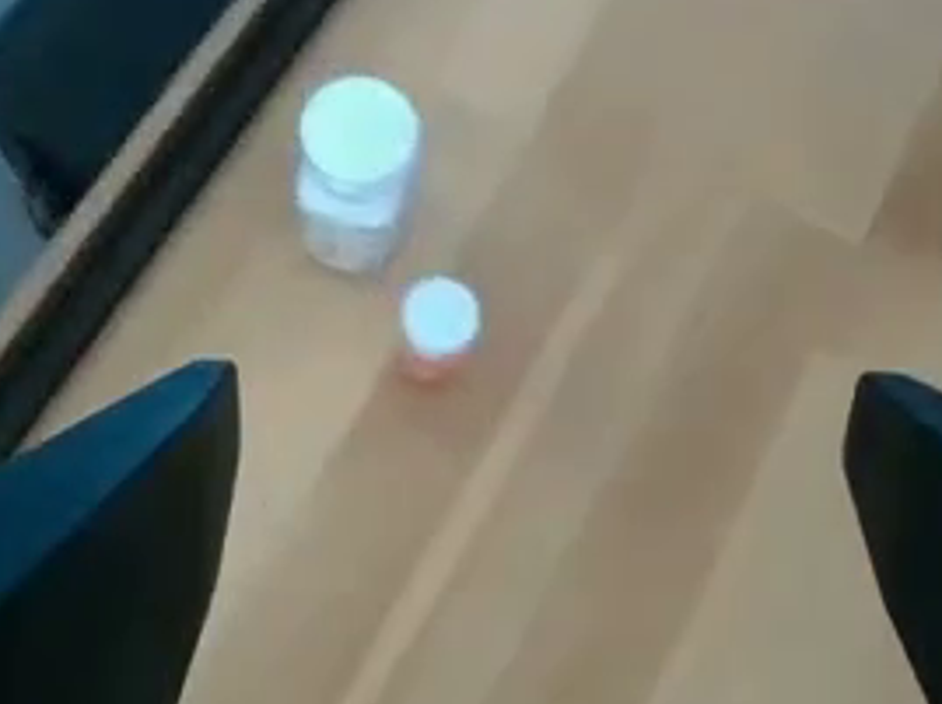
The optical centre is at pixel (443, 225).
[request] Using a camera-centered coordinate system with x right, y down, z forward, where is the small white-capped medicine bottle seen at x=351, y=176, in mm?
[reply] (-30, -16, 372)
